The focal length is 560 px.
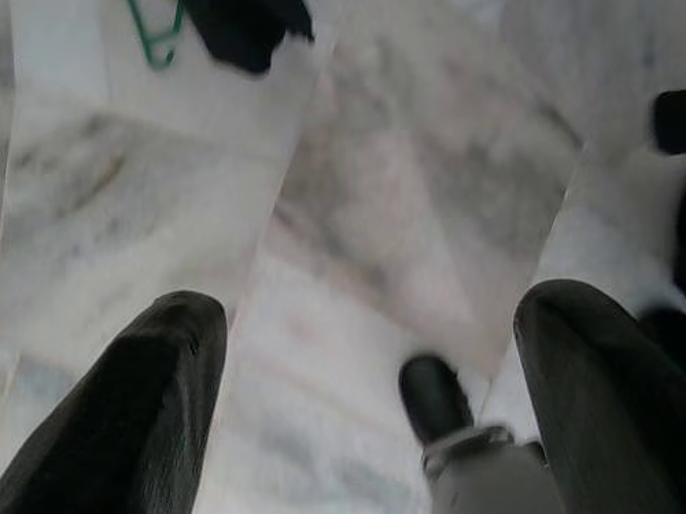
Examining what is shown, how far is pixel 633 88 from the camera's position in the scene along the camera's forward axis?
2.097ft

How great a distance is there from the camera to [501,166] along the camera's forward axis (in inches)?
25.23

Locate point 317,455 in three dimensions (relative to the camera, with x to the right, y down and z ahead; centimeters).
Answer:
(-2.9, 23.0, 63.7)

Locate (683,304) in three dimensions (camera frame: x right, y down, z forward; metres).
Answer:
(0.384, 0.054, 0.630)

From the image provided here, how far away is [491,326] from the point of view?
63.5 cm

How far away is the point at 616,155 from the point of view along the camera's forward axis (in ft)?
2.09

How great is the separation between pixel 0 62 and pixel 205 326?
75.0 cm

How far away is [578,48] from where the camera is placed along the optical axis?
25.32 inches

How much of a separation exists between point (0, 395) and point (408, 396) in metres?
0.49

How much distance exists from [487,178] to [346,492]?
395mm

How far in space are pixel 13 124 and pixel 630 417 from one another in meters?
0.77

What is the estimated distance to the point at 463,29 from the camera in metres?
0.65

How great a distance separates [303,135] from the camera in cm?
65.0

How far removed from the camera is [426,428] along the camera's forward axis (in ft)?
1.90
